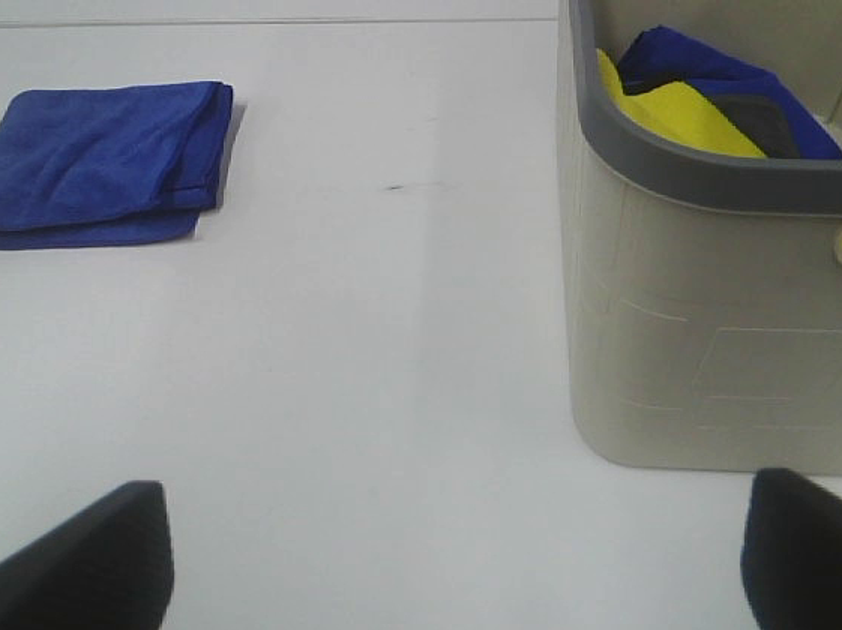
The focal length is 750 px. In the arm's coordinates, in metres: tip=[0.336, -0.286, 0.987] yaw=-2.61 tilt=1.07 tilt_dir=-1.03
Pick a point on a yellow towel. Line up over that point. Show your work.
Yellow towel: pixel (673, 111)
Where the gripper would land: below the picture
Gap right in the picture ≈ 0.138 m
Gap up in the picture ≈ 0.345 m
Picture right, in the arm's axes = (cos(yaw), sin(yaw)) = (cos(-2.61), sin(-2.61)) = (-0.862, -0.507)
Picture up, in the arm's axes = (-sin(yaw), cos(yaw)) = (0.507, -0.862)
Move = gap right * picture right + gap up * picture up = 0.138 * (-0.862, -0.507) + 0.345 * (0.507, -0.862) = (0.056, -0.367) m
Target = tip + move = (0.336, -0.286) + (0.056, -0.367) = (0.392, -0.653) m
Distance to move = sqrt(0.056^2 + (-0.367)^2) = 0.371 m
Lined up before the move (within 0.02 m)? 0.371 >= 0.02, so no
